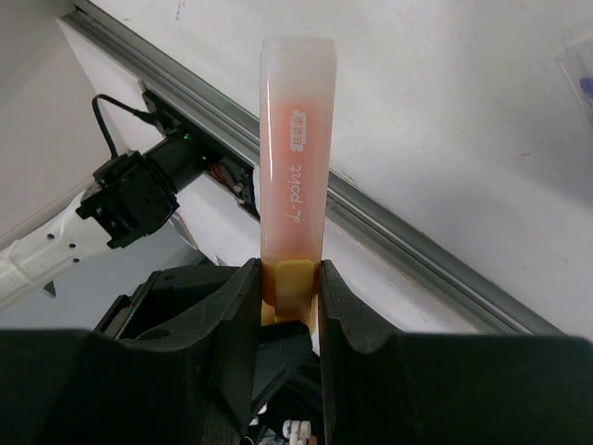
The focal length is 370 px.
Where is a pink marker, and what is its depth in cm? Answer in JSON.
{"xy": [297, 88], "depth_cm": 10.9}
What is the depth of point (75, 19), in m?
0.510
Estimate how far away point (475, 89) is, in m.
0.177
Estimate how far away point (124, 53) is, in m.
0.466
